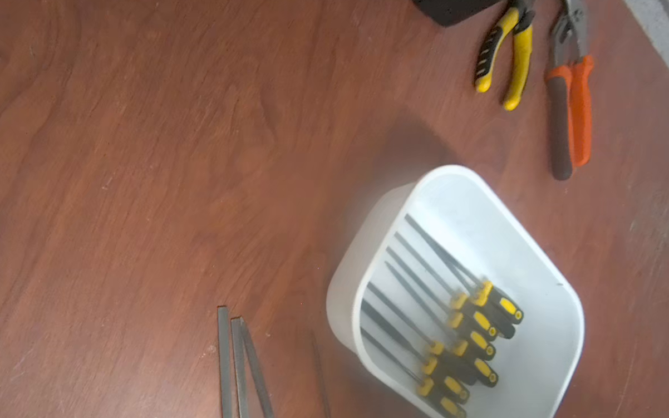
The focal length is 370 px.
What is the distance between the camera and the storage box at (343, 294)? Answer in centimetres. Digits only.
27.6

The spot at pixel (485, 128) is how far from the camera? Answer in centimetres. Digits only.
41.4

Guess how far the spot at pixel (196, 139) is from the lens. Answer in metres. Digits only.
0.269

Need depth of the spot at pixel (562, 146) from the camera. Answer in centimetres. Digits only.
44.9

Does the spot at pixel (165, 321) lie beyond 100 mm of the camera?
yes

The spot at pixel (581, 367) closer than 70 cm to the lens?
yes

